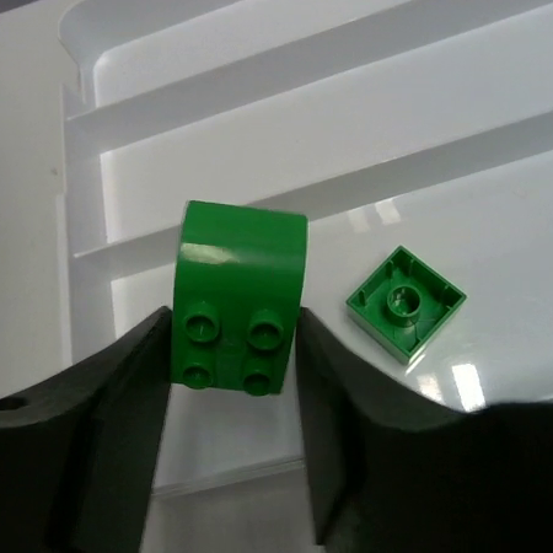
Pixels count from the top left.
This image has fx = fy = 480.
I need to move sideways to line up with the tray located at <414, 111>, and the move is 8.4 cm to the right.
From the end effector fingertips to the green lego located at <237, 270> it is 3.2 cm.
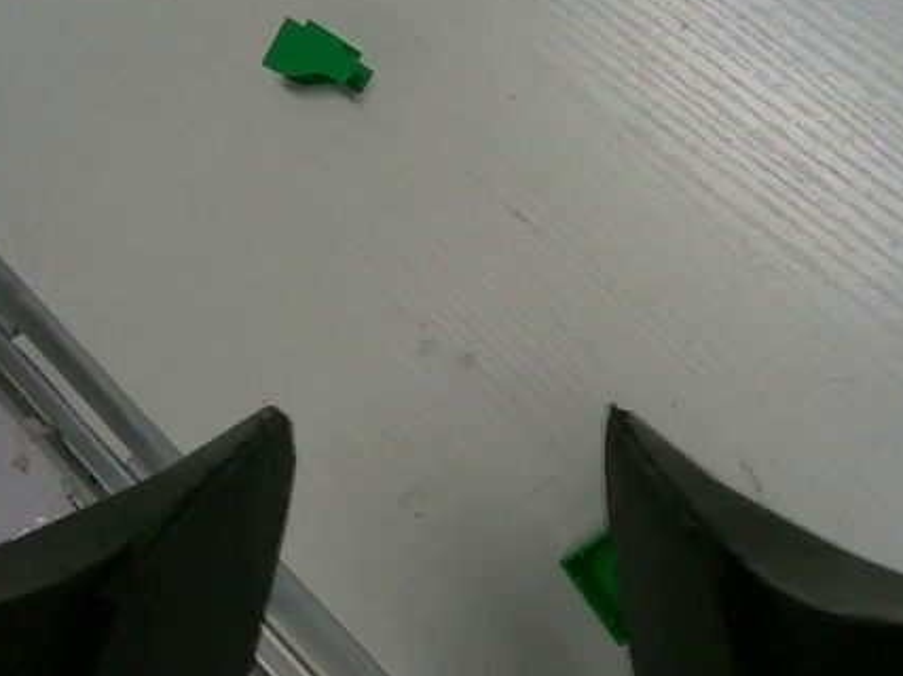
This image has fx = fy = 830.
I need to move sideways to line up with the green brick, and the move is 4.1 cm to the right.
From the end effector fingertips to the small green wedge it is 18.6 cm.
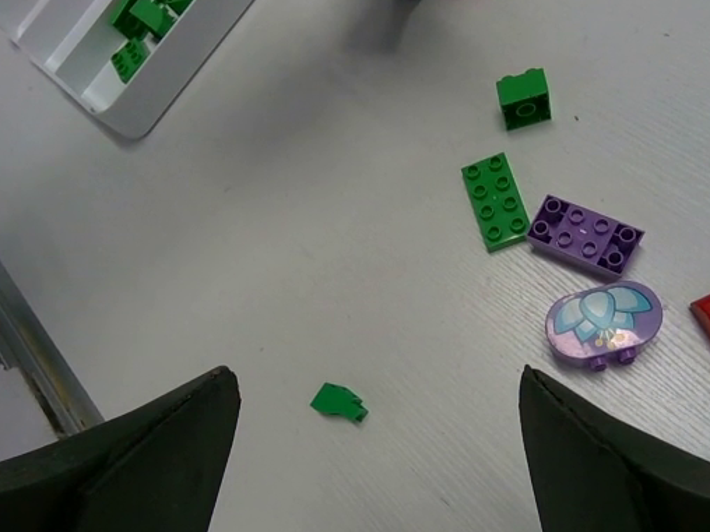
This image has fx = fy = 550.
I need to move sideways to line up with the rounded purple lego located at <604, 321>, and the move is 11.9 cm to the right.
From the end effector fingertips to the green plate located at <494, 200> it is 24.7 cm.
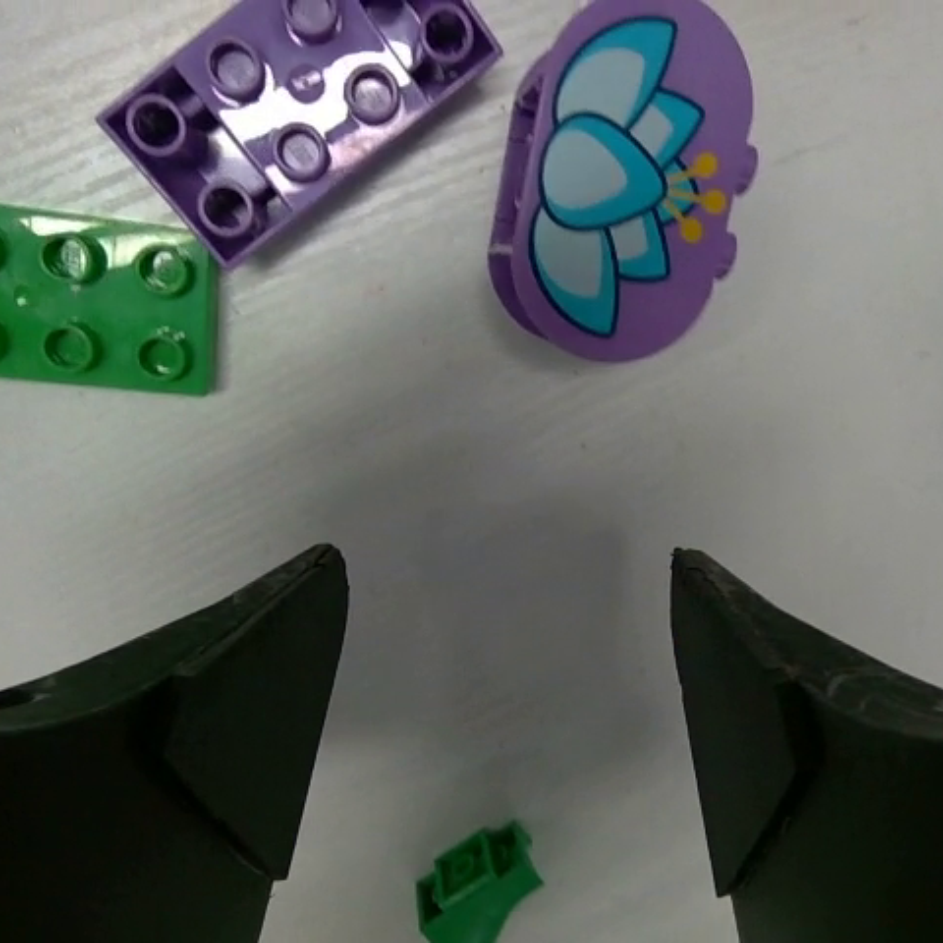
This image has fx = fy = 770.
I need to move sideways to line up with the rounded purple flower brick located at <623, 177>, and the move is 2.1 cm to the right.
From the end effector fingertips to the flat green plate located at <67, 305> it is 9.5 cm.
